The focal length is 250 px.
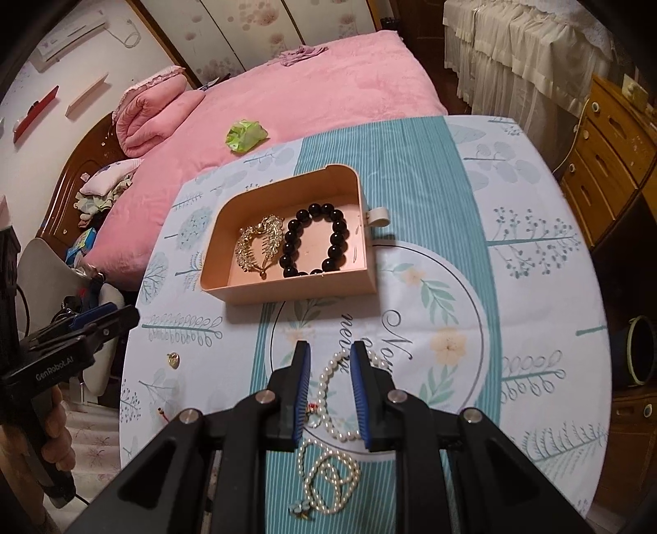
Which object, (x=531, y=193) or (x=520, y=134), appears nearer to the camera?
(x=531, y=193)

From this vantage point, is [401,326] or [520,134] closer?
[401,326]

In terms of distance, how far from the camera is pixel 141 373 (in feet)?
0.941

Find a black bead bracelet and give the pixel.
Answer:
[314,240]

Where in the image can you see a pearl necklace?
[334,433]

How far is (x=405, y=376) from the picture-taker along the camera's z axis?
191 mm

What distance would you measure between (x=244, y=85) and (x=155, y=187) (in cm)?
90.8

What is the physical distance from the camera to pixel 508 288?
187 mm

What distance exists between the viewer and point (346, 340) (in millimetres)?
219

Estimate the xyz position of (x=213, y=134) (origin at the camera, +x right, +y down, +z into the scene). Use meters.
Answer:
(-0.491, -0.630, 0.850)

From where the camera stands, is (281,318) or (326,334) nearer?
(326,334)

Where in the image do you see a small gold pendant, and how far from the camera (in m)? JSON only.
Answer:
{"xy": [173, 360], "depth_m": 0.271}

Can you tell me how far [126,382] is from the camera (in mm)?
292

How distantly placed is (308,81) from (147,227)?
2.840 ft

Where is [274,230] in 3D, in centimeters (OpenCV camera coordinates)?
(-6.3, -6.1, 27.8)

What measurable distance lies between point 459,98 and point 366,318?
1.921 m

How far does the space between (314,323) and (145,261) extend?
79.4 cm

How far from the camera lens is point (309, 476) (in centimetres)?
17.4

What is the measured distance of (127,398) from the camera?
0.279 meters

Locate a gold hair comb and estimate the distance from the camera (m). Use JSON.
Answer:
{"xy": [261, 245], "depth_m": 0.295}

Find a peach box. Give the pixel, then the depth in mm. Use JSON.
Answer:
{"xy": [288, 296], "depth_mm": 244}

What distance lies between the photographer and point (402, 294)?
220 mm
